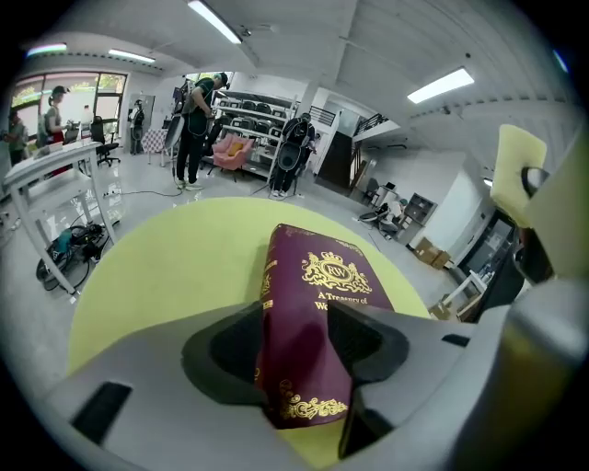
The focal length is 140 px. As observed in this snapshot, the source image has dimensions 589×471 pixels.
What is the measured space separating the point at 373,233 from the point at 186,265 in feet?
10.903

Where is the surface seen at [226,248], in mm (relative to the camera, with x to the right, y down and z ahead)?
(-95, 20, 185)

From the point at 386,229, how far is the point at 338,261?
3758 millimetres

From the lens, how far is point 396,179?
4.079 metres

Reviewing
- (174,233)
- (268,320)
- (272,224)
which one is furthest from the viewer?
(272,224)

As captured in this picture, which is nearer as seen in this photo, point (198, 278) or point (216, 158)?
point (198, 278)

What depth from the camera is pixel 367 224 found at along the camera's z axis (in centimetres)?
316.3

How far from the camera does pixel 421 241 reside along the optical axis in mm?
2617

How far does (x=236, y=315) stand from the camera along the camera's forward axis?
68mm

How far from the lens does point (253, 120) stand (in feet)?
8.173

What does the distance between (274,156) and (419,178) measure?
4.136 metres

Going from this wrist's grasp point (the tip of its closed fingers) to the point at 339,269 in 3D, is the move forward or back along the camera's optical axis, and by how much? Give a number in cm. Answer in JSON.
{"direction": "forward", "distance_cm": 5.4}

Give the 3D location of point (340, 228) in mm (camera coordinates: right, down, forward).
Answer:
(138, -19, 398)

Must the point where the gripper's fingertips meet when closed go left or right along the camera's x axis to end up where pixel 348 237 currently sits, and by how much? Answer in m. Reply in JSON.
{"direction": "right", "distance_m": 0.141}

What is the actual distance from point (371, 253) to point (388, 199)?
456.4 centimetres

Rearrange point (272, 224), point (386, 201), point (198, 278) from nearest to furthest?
point (198, 278) → point (272, 224) → point (386, 201)

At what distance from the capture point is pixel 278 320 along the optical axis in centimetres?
9.4

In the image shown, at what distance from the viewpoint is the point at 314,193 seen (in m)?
3.541

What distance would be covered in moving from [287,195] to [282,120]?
63.75 inches

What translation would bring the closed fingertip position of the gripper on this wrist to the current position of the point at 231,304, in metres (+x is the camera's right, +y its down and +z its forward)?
(-0.073, 0.019, 0.017)

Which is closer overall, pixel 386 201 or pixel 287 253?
pixel 287 253

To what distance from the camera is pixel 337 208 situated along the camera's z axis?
325.0 centimetres

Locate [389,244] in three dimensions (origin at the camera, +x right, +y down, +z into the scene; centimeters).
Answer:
(213.5, 20.8, 274.1)

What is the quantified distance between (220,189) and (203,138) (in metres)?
0.836

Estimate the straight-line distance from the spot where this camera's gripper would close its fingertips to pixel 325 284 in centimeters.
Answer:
3.7

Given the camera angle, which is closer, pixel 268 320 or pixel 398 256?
pixel 268 320

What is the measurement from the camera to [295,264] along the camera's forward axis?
0.487ft
